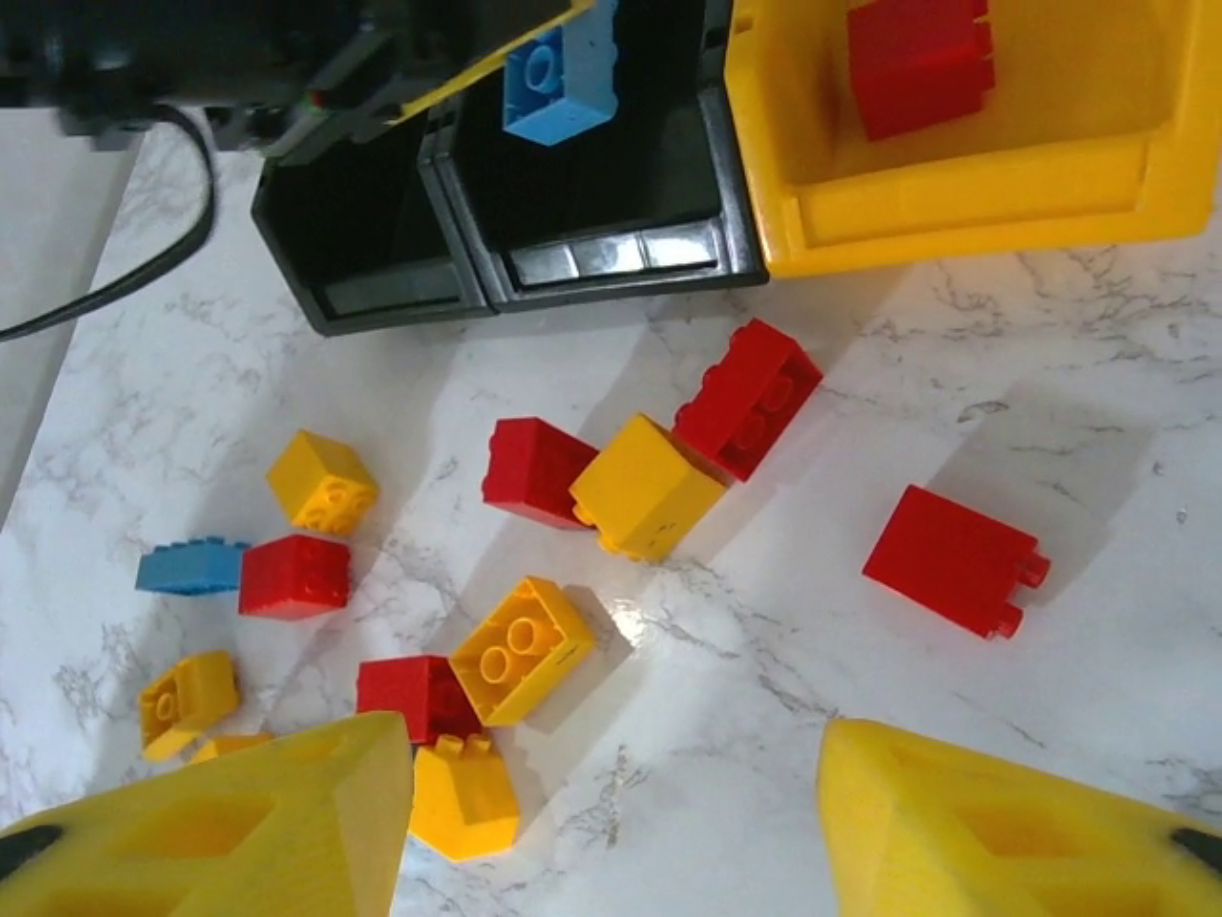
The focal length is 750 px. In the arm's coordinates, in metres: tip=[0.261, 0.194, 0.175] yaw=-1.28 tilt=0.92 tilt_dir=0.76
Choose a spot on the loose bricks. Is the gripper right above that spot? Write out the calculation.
Loose bricks: at (648, 488)
Going straight down, the gripper lands at: (896, 751)
Gap right in the image ≈ -0.064 m
Gap up in the image ≈ 0.083 m
Image right, in the arm's axes = (cos(yaw), sin(yaw)) = (cos(-1.28), sin(-1.28)) = (0.287, -0.958)
Image up, in the arm's axes = (-sin(yaw), cos(yaw)) = (0.958, 0.287)
Move = gap right × image right + gap up × image up = -0.064 × (0.287, -0.958) + 0.083 × (0.958, 0.287) = (0.061, 0.085) m
Goal = tip + move = (0.261, 0.194) + (0.061, 0.085) = (0.322, 0.279) m
Length of the move = √(0.061² + 0.085²) = 0.105 m
Lined up (within 0.02 m)? 0.105 ≥ 0.02, so no
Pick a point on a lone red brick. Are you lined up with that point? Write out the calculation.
Lone red brick: at (953, 558)
Going straight down, the gripper lands at: (896, 751)
Gap right in the image ≈ 0.026 m
Gap up in the image ≈ 0.052 m
Image right, in the arm's axes = (cos(yaw), sin(yaw)) = (cos(-1.28), sin(-1.28)) = (0.287, -0.958)
Image up, in the arm's axes = (-sin(yaw), cos(yaw)) = (0.958, 0.287)
Move = gap right × image right + gap up × image up = 0.026 × (0.287, -0.958) + 0.052 × (0.958, 0.287) = (0.057, -0.010) m
Goal = tip + move = (0.261, 0.194) + (0.057, -0.010) = (0.318, 0.184) m
Length of the move = √(0.057² + (-0.010)²) = 0.058 m
Lined up (within 0.02 m)? 0.058 ≥ 0.02, so no
